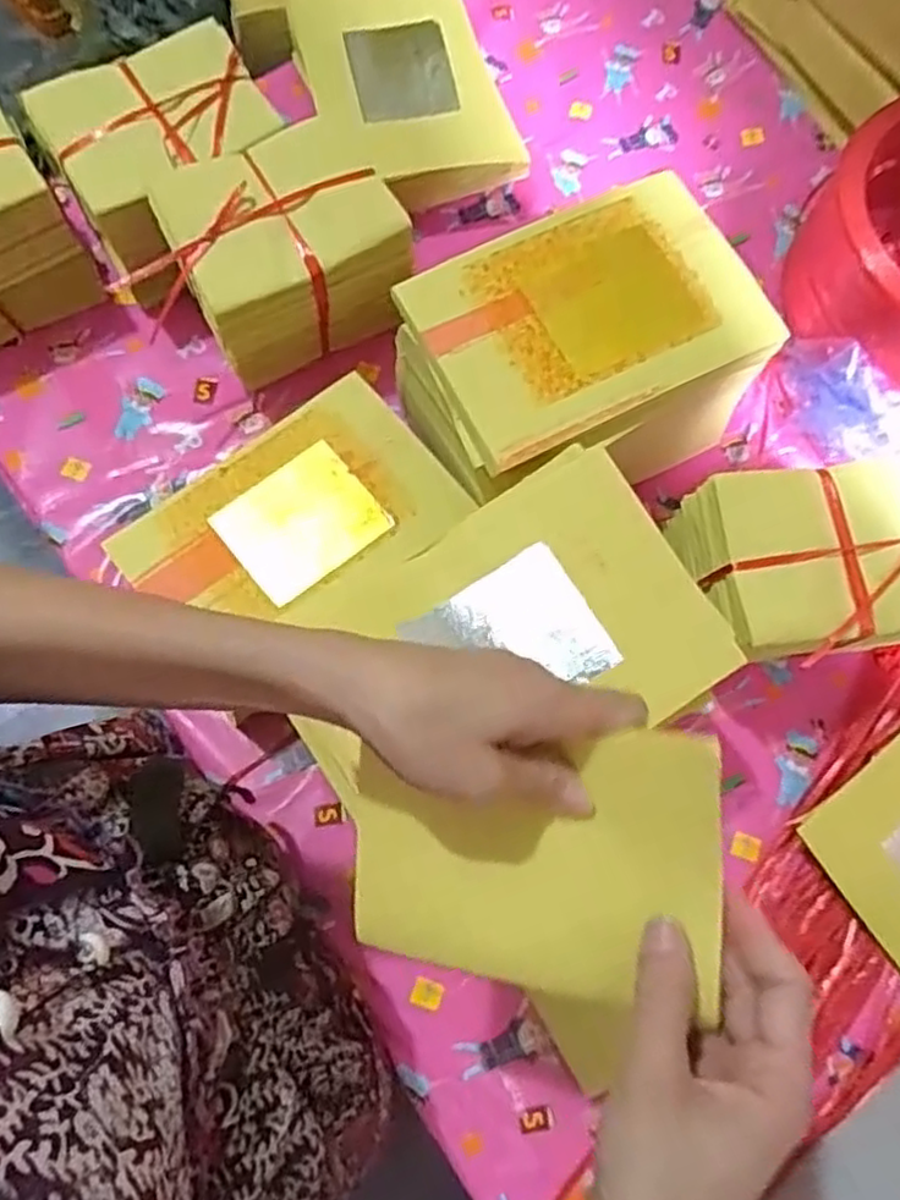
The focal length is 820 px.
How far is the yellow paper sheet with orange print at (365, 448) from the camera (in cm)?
60.6
